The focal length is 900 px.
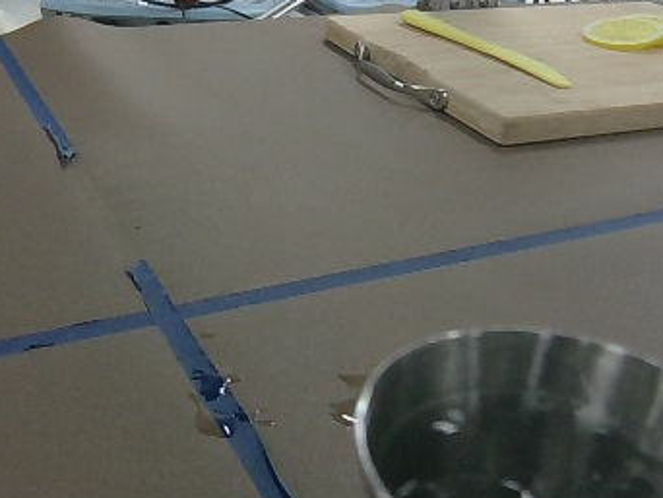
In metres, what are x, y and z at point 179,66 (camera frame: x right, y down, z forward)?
(-0.104, -0.124, 0.608)

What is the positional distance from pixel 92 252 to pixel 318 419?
0.451 feet

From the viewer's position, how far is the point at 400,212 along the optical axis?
42.8 cm

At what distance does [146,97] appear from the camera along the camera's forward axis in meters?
0.55

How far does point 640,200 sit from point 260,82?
25.5 cm

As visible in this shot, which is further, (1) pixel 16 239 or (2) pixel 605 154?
(2) pixel 605 154

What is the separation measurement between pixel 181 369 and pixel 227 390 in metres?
0.02

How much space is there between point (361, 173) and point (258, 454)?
0.22 m

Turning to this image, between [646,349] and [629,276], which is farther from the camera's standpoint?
[629,276]

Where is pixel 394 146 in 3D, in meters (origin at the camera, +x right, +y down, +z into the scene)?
(0.035, -0.057, 0.503)

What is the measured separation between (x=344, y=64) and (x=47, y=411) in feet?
1.35

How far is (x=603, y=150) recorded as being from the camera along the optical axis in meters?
0.52

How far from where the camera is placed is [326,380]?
30.8cm

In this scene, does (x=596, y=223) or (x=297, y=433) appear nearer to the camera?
(x=297, y=433)

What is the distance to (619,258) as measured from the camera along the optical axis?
15.88 inches

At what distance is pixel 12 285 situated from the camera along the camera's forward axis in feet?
1.13

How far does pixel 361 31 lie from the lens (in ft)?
2.13

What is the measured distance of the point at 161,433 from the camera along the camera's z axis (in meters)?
0.28

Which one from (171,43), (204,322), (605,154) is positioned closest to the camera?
(204,322)

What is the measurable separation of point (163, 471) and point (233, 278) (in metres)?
0.11

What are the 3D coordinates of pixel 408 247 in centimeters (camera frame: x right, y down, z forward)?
(3.4, -0.1, 39.8)

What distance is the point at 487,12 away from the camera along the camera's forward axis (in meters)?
0.73

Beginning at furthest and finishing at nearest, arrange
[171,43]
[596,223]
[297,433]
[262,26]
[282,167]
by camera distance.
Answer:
[262,26] → [171,43] → [282,167] → [596,223] → [297,433]
